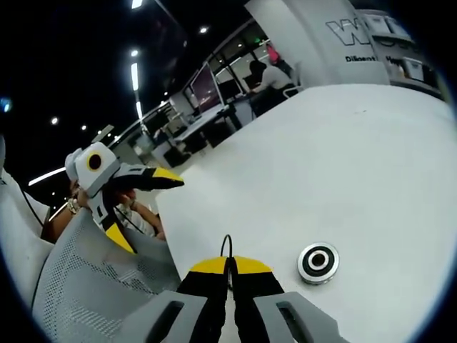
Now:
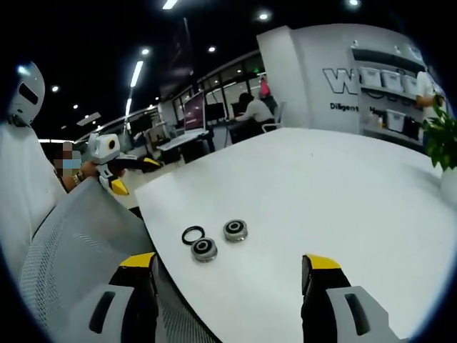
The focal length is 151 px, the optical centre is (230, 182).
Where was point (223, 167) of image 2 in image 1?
[260, 144]
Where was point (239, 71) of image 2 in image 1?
[240, 45]
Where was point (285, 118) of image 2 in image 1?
[304, 79]
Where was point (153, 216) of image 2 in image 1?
[181, 237]
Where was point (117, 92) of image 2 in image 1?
[123, 100]
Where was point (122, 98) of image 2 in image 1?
[130, 104]
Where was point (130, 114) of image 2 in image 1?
[144, 116]
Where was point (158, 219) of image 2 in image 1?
[186, 240]
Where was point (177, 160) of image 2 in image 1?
[203, 147]
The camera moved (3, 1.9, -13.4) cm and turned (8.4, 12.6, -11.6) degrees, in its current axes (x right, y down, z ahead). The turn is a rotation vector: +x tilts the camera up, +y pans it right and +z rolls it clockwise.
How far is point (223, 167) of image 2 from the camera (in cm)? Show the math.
In image 1: (260, 144)
Lens distortion: small
With the camera's turn undone = (260, 144) rotated by (-8.4, -12.6, 11.6) degrees = (231, 171)
Shift in x = 231 - 223 = 8 px, too small to triangulate
Depth by eye ~ 56.4 cm
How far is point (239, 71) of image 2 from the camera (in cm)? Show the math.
In image 1: (240, 45)
Lens distortion: too large to triangulate
Depth by eye ~ 313.7 cm
